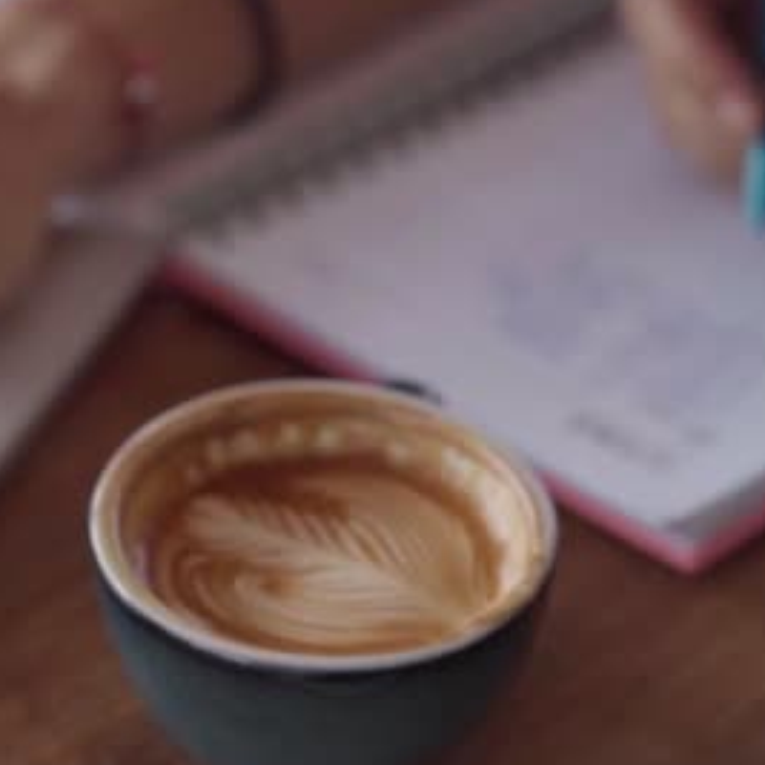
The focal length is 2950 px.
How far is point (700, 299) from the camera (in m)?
0.749
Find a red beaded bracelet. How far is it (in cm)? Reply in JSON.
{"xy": [121, 58], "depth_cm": 80.7}
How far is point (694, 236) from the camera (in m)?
0.773
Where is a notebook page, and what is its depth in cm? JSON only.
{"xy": [631, 287], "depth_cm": 75.5}
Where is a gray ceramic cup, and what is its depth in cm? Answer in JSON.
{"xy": [302, 691], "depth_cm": 57.2}
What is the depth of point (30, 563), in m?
0.685
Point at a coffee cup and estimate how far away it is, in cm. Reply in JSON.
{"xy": [319, 583], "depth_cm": 60.2}
